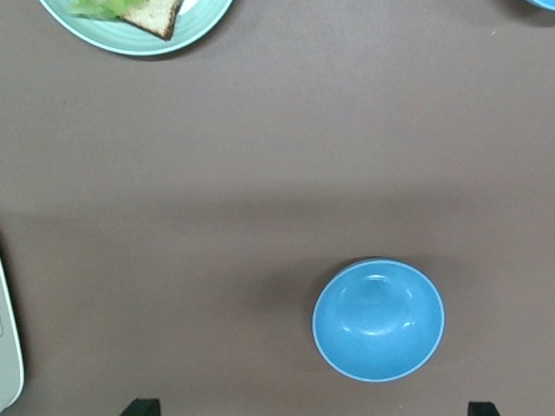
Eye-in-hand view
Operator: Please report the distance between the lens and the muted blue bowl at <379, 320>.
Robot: 0.571 metres.
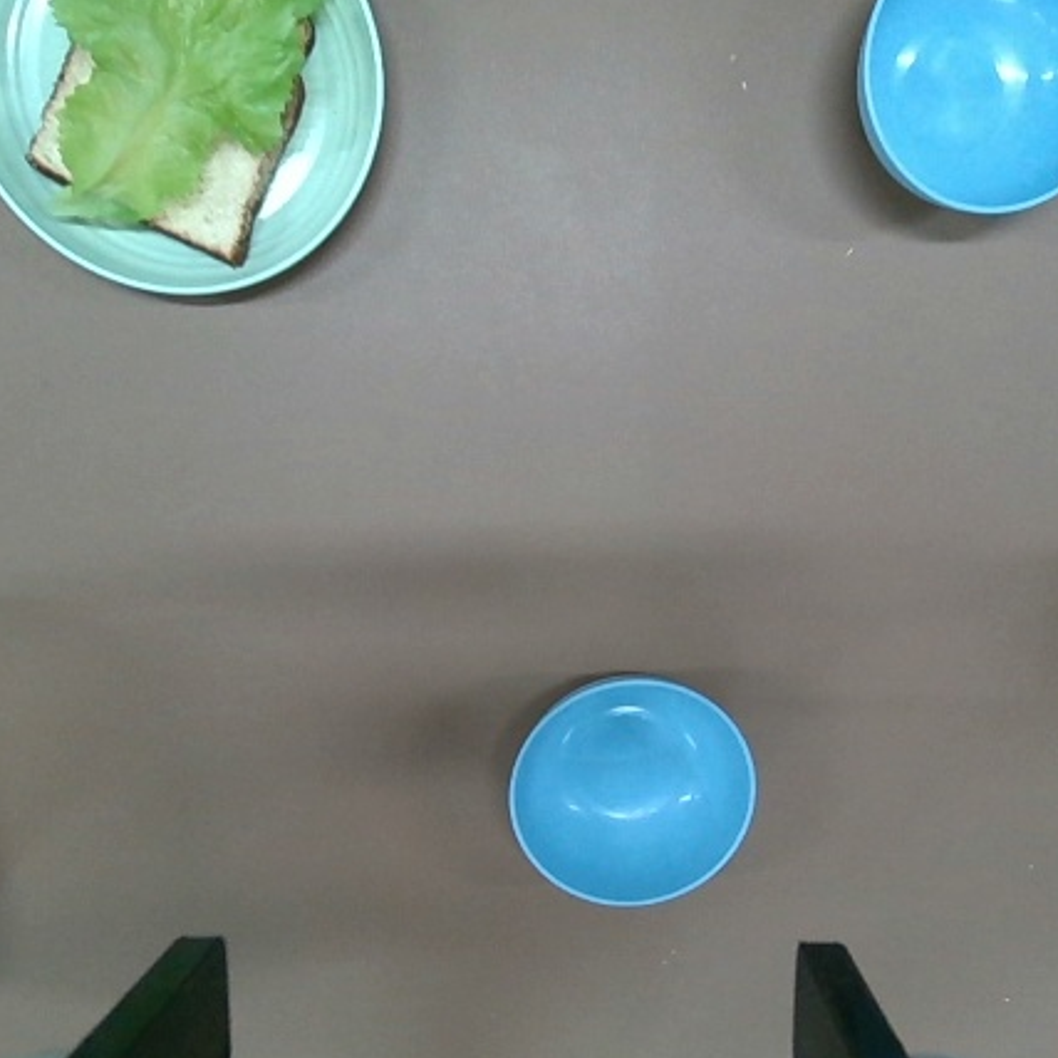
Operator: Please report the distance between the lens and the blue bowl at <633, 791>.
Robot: 0.568 metres.
